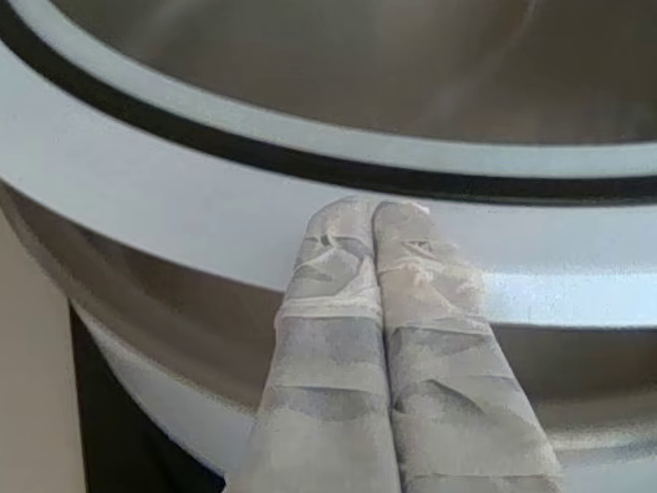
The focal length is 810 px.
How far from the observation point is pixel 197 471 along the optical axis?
11.67 inches

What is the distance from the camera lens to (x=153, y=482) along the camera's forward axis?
0.968ft

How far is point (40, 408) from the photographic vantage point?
1.035ft

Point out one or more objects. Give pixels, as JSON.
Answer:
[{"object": "lid", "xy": [127, 178]}, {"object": "pot", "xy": [178, 400]}]

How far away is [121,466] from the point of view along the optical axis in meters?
0.299

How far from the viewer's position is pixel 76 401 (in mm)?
316

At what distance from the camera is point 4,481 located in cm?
29.9

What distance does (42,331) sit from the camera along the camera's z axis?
33.4 cm
